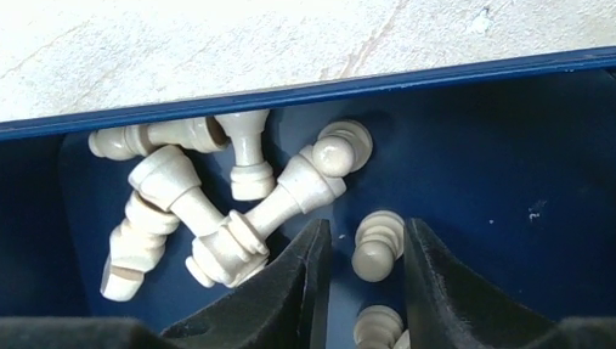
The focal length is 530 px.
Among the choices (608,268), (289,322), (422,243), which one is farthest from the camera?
(608,268)

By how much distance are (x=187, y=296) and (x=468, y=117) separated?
0.11 meters

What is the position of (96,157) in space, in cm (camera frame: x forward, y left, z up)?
(18.1, 6.8, 0.6)

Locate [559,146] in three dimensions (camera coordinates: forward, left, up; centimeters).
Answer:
(14.6, -7.3, 0.8)

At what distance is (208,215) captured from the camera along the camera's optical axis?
16.2cm

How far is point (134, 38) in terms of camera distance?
17.4 cm

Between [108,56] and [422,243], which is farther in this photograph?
[108,56]

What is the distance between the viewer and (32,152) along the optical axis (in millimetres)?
169

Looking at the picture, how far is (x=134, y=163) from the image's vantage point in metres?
0.18

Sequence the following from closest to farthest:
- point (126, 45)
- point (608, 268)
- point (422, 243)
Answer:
point (422, 243) → point (608, 268) → point (126, 45)

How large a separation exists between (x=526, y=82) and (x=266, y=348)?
11.4 cm

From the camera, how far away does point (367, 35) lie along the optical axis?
0.511 feet

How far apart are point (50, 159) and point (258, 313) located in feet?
0.41

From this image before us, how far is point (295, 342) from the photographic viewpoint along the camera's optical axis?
85mm

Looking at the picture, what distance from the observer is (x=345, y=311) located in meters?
0.17

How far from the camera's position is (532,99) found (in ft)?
0.48

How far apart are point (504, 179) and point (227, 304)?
0.10m

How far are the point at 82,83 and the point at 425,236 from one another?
0.12 meters

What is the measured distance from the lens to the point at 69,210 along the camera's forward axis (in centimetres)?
18.7

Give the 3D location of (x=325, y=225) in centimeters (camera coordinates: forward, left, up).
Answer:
(13.8, -0.5, -1.3)

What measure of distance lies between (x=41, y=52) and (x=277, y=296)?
0.14 metres

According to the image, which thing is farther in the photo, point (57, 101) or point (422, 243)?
point (57, 101)

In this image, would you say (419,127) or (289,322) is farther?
(419,127)
